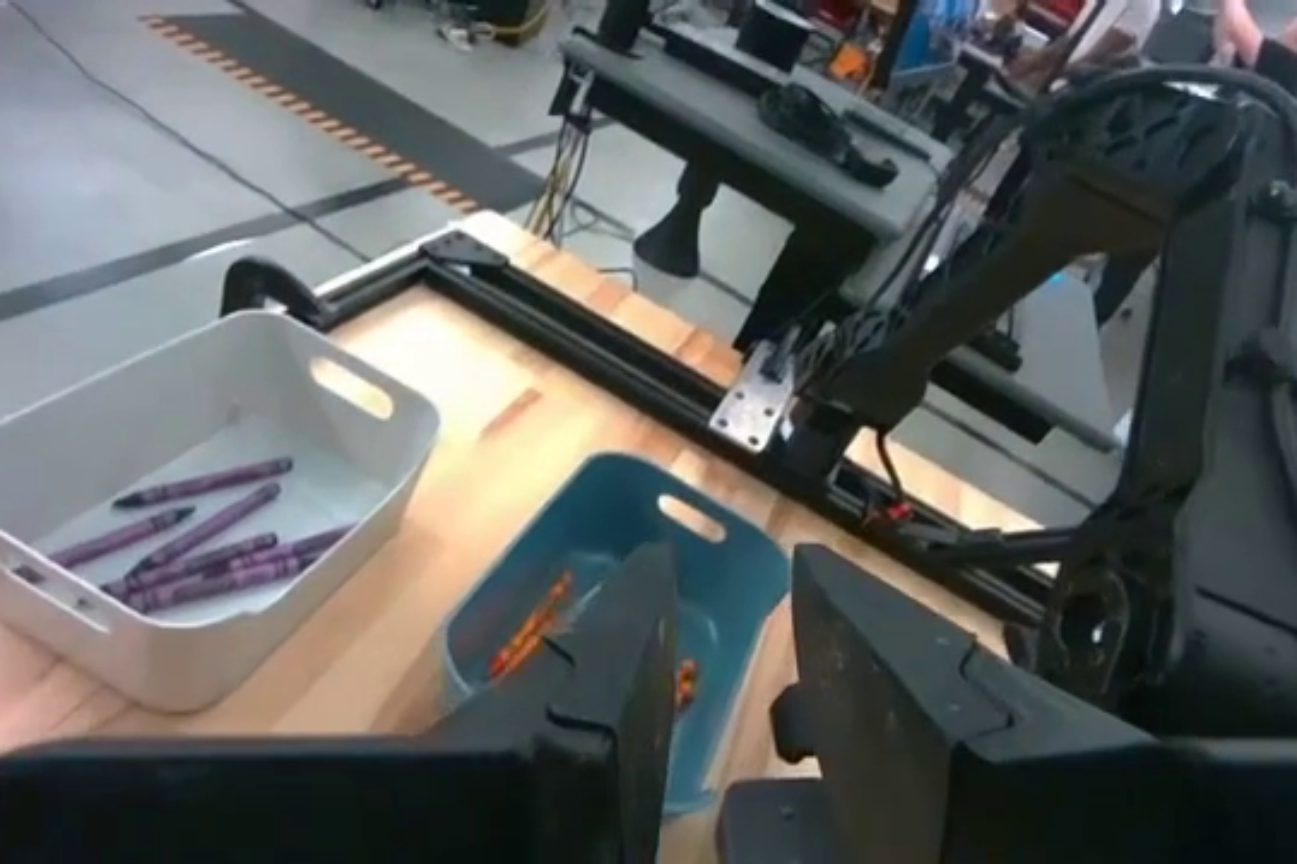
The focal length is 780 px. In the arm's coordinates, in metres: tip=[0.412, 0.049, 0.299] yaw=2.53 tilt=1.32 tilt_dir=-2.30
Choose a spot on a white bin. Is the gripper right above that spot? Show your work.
White bin: pixel (179, 518)
Going straight down, the gripper lands: below the picture
Gap right in the picture ≈ -0.175 m
Gap up in the picture ≈ 0.235 m
Picture right, in the arm's axes = (cos(yaw), sin(yaw)) = (cos(2.53), sin(2.53)) = (-0.819, 0.574)
Picture up, in the arm's axes = (-sin(yaw), cos(yaw)) = (-0.574, -0.819)
Move = gap right * picture right + gap up * picture up = -0.175 * (-0.819, 0.574) + 0.235 * (-0.574, -0.819) = (0.008, -0.293) m
New position = tip + move = (0.412, 0.049) + (0.008, -0.293) = (0.420, -0.244) m
Distance to move = sqrt(0.008^2 + (-0.293)^2) = 0.293 m
Lined up (within 0.02 m)? 0.293 >= 0.02, so no
